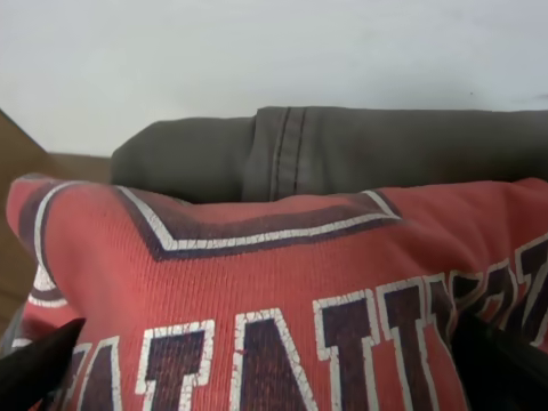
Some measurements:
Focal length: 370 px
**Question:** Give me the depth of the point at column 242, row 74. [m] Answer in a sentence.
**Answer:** From where the picture was taken, the point at column 242, row 74 is about 0.200 m away.

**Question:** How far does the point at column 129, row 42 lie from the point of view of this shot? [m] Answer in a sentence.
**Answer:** The distance from the camera to the point at column 129, row 42 is 0.212 m.

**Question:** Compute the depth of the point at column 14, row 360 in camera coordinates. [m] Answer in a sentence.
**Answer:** The point at column 14, row 360 appears at a camera distance of 0.070 m.

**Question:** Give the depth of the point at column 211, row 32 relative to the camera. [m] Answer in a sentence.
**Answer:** The distance between the lens and the point at column 211, row 32 is 0.185 m.

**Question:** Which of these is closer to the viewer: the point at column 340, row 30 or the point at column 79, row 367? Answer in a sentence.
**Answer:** Of the two, the point at column 340, row 30 and the point at column 79, row 367, the one nearest the camera is the point at column 79, row 367.

